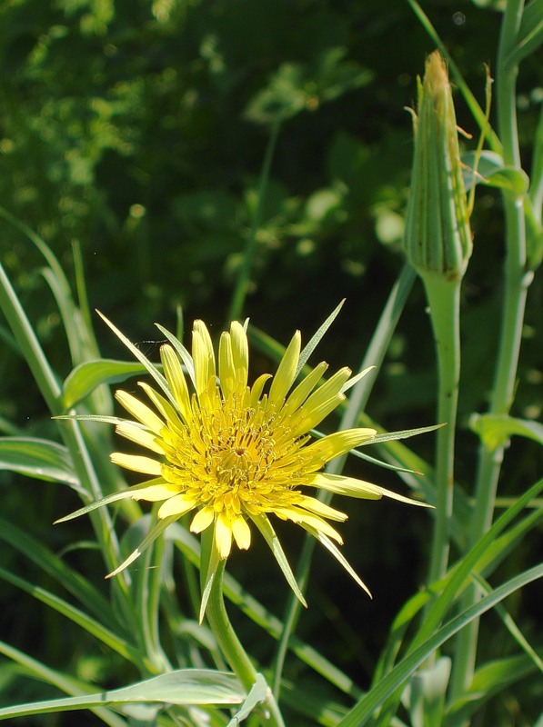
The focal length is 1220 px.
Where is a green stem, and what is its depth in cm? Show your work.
Position in the image: (445, 408)
Opposite edges: (442, 577), (447, 280)
Apparent span = sqrt((447 - 442)^2 + (577 - 280)^2) = 297 px
True span ≈ 6.0 cm
Distance = focal length * true span / apparent span = 1220 * 6.0 / 297 = 24.6 cm
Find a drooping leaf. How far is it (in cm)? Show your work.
Position in the image: (96, 377)
Opposite edges: (63, 391), (140, 363)
Apparent span = sqrt((140 - 63)^2 + (391 - 363)^2) = 82 px
True span ≈ 1.5 cm
Distance = focal length * true span / apparent span = 1220 * 1.5 / 82 = 22.3 cm
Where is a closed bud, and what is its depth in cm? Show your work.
Position in the image: (437, 184)
Opposite edges: (435, 51), (440, 278)
Apparent span = sqrt((440 - 435)^2 + (278 - 51)^2) = 227 px
True span ≈ 4.3 cm
Distance = focal length * true span / apparent span = 1220 * 4.3 / 227 = 23.1 cm
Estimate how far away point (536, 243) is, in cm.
26.2
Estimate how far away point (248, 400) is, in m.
0.230
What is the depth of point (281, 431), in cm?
22.4
